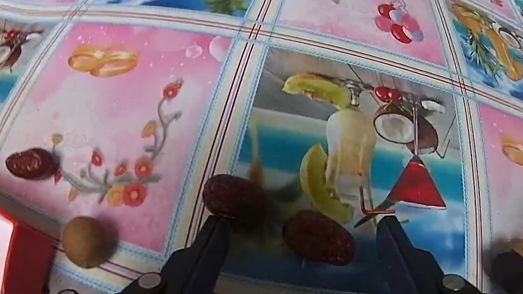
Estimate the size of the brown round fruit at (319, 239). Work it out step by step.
Actual span ≈ 3.1 cm
Opposite edges: (286, 221), (352, 258)
Span in pixels = √((352 - 286)² + (258 - 221)²) = 76 px
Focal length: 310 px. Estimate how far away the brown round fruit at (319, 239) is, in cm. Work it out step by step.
Distance from the camera = focal length × actual span / span in pixels = 310 × 3.1 / 76 = 12.6 cm
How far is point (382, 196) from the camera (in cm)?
14.3
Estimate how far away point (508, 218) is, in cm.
15.0
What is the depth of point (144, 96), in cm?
14.6
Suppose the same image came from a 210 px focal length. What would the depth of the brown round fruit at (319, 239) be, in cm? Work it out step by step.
Distance from the camera = focal length × actual span / span in pixels = 210 × 3.1 / 76 = 8.6 cm
